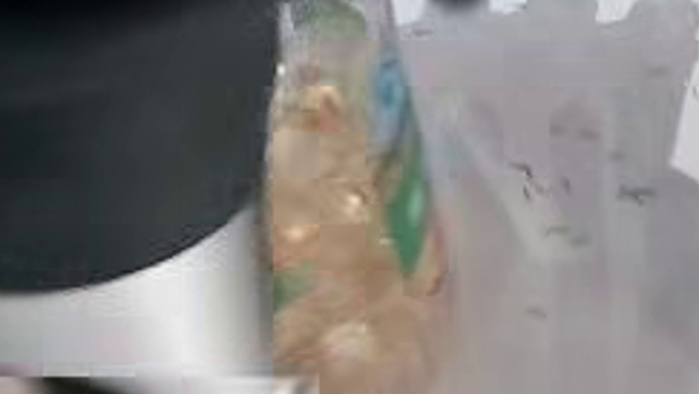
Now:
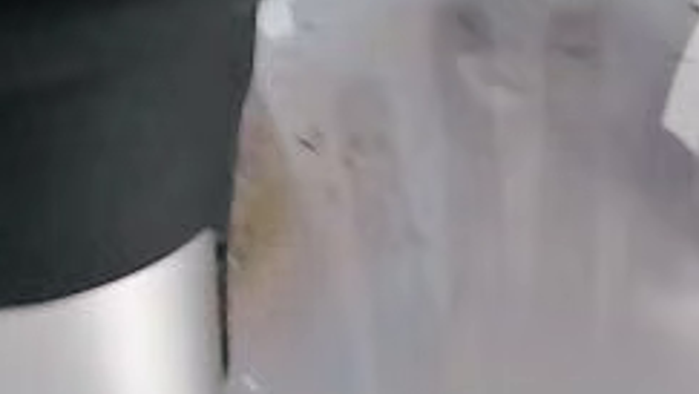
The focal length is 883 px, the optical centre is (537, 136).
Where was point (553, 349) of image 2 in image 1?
out of view
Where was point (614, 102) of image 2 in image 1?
[685, 242]
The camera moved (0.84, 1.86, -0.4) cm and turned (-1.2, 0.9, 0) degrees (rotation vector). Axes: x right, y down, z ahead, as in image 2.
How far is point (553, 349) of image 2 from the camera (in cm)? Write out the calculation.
Match in image 1: out of view, so can't triangulate
Depth ≈ 11.2 cm
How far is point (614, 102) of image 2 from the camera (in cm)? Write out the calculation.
Match in image 1: (685, 242)
Lens distortion: small
Without the rotation = (685, 242) rotated by (1.2, -0.9, 0) degrees = (670, 223)
Disparity in y = 223 − 102 = 121 px
Pixels from centre = 223 − 136 = 87 px
Depth = (focal length × move down − pixels from centre × move ahead) ÷ disparity = (883 × 1.86 − 87 × (-0.4)) ÷ 121 = (1642.38 − (-34.8)) ÷ 121 = 1677.18 ÷ 121 = 13.9 cm
